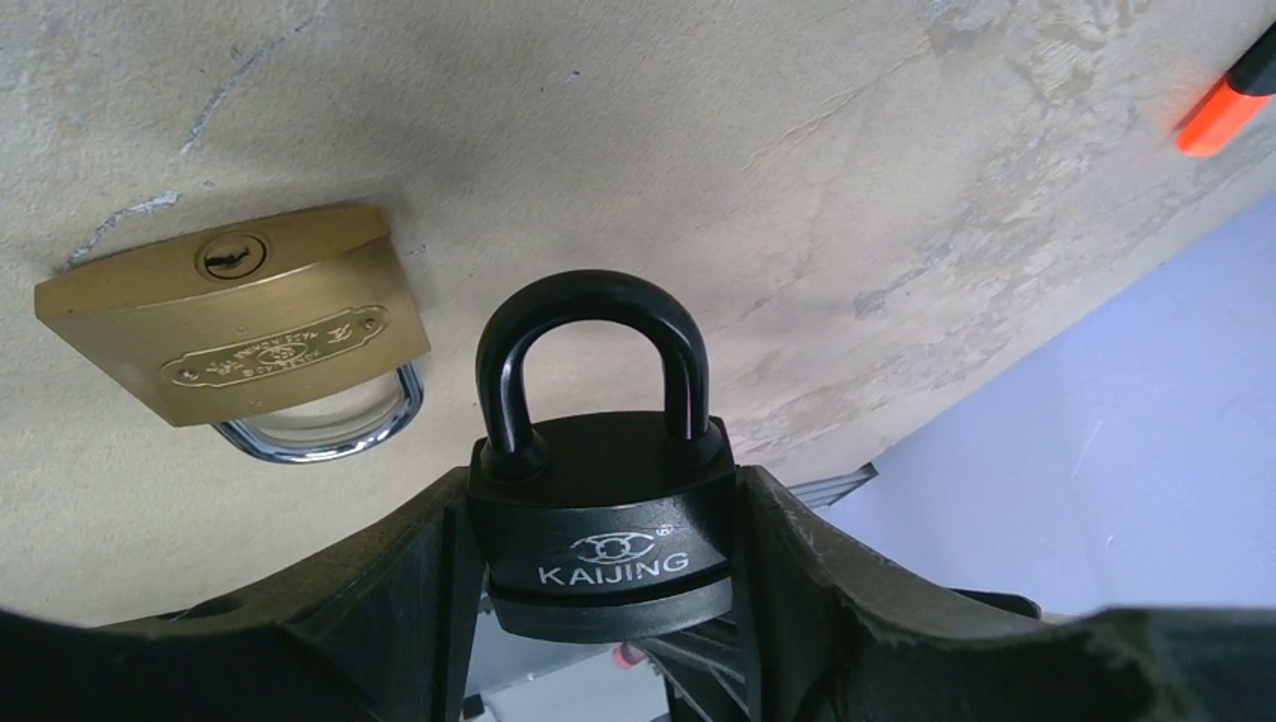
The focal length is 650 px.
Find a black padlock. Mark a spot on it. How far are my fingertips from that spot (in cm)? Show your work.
Where the fingertips would meet: pixel (613, 476), depth ≈ 14.8 cm
Black padlock: pixel (599, 488), depth ≈ 12.0 cm
Forward = object depth − fingertip depth = 12.0 − 14.8 = -2.8 cm
Right of the fingertips ≈ -0.1 cm
Down from the fingertips ≈ -0.3 cm
Straight-line distance = √(forward² + right² + down²) = √((-2.8)² + (-0.1)² + (-0.3)²) = 2.8 cm
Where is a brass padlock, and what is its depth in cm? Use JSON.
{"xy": [236, 319], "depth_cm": 13.8}
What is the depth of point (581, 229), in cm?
18.8
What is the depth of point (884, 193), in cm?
24.2
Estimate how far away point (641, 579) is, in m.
0.125
